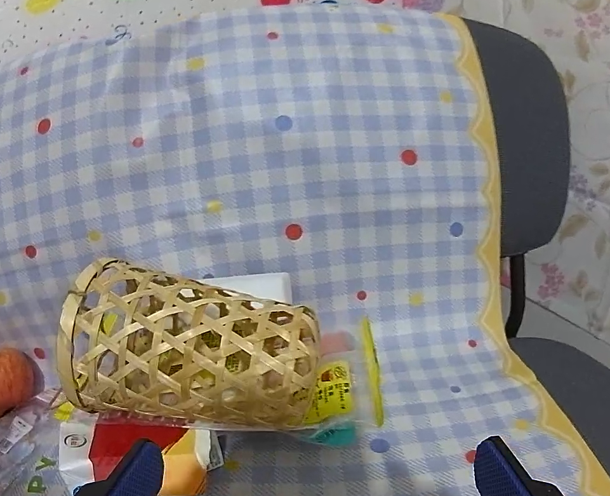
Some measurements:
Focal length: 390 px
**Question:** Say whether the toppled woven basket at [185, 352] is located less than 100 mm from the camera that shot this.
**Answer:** nope

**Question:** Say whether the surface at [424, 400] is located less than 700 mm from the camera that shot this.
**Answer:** yep

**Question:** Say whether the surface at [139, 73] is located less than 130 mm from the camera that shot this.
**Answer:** nope

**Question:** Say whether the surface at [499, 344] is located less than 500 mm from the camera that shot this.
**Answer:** yep

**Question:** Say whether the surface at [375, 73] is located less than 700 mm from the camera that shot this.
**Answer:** yep

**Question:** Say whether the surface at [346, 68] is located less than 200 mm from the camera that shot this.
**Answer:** nope

